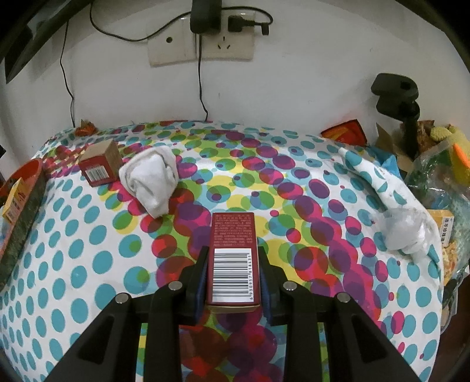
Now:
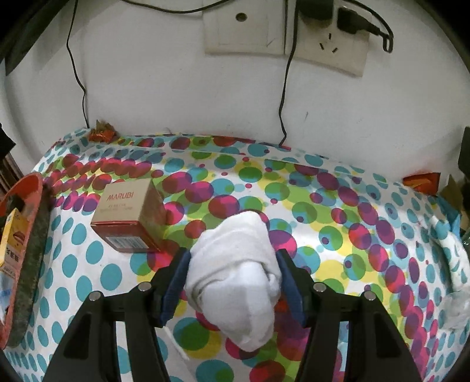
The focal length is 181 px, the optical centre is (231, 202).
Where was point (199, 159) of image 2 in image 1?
[148, 135]
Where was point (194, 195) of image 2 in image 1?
hidden
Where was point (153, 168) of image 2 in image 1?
[119, 144]
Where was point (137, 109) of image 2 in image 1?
[111, 108]
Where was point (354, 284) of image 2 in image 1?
[241, 190]
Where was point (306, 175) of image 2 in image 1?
[217, 134]
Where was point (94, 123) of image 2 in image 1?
[79, 122]
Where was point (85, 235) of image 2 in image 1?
[72, 184]
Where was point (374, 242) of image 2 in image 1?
[268, 167]
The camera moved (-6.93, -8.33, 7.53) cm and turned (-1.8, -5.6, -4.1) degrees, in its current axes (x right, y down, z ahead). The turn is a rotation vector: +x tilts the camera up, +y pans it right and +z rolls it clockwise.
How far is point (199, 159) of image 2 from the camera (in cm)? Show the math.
Match in image 1: (148, 135)
Lens distortion: too large to triangulate
Depth ≈ 20.4 cm
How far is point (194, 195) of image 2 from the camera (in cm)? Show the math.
Match in image 1: hidden, so can't triangulate
Depth ≈ 17.1 cm
